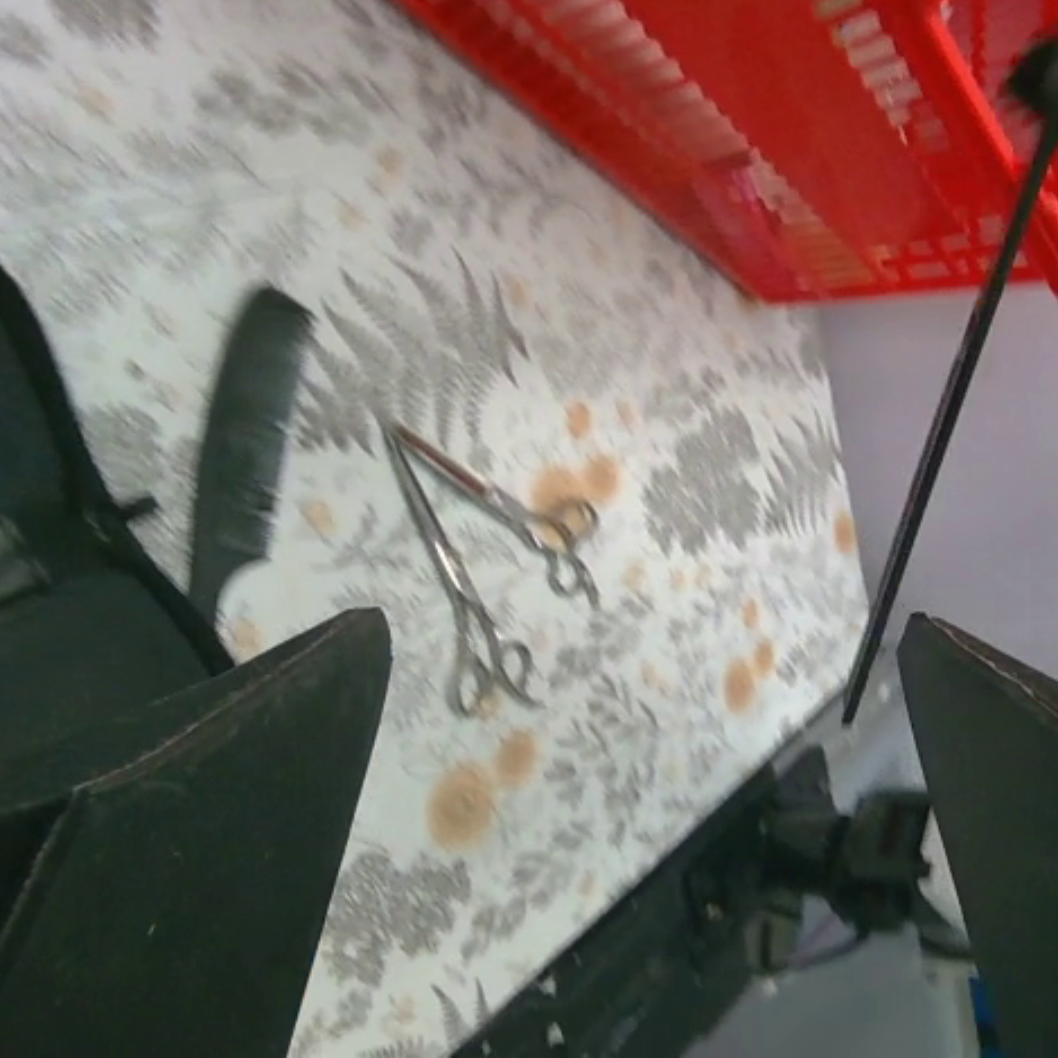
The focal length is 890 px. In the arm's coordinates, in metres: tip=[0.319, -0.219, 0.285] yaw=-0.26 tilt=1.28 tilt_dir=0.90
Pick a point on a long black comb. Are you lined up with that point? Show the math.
Long black comb: at (247, 431)
Where the gripper would land if lowered straight down: (59, 659)
Error right in the image ≈ 0.059 m
Error up in the image ≈ 0.095 m
Image right, in the arm's axes = (cos(yaw), sin(yaw)) = (cos(-0.26), sin(-0.26)) = (0.966, -0.257)
Image up, in the arm's axes = (-sin(yaw), cos(yaw)) = (0.257, 0.966)
Move = error right × image right + error up × image up = 0.059 × (0.966, -0.257) + 0.095 × (0.257, 0.966) = (0.081, 0.077) m
New position = tip + move = (0.319, -0.219) + (0.081, 0.077) = (0.400, -0.142) m
Length of the move = √(0.081² + 0.077²) = 0.112 m
Lined up (within 0.02 m)? 0.112 ≥ 0.02, so no
